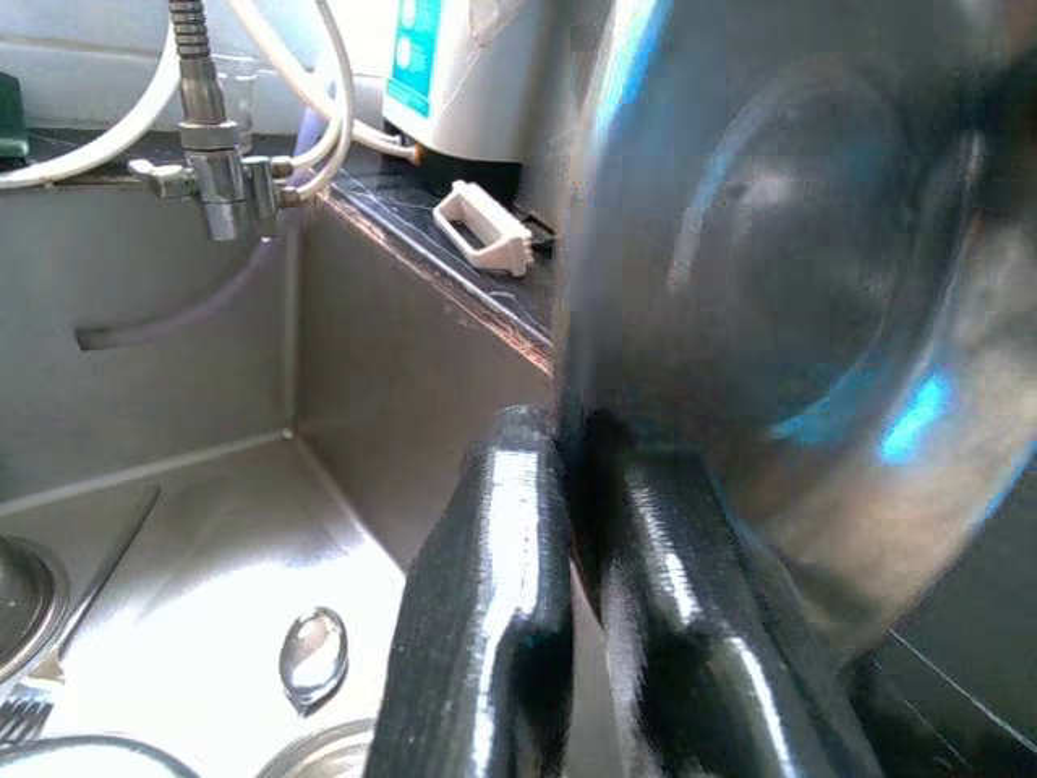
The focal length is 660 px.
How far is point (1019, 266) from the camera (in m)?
0.166
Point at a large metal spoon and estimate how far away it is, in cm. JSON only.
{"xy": [315, 652], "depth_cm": 40.3}
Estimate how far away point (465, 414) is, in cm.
36.2
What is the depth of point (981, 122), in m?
0.153
